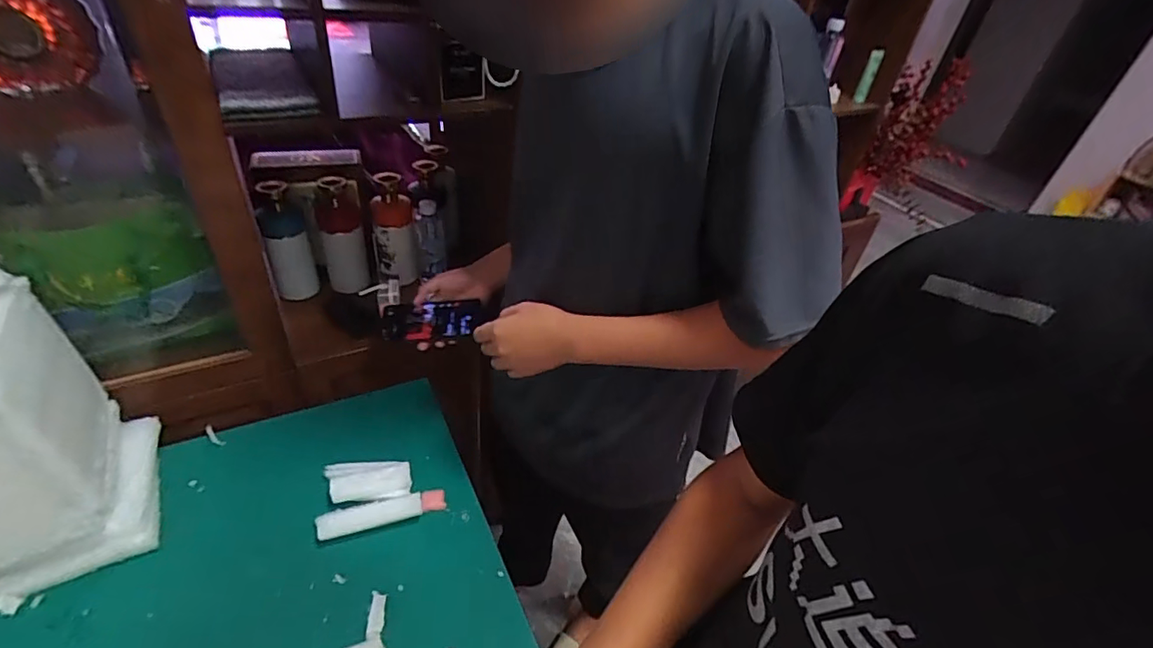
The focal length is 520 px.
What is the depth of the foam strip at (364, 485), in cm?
76.5
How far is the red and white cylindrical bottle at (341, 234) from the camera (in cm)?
95.8
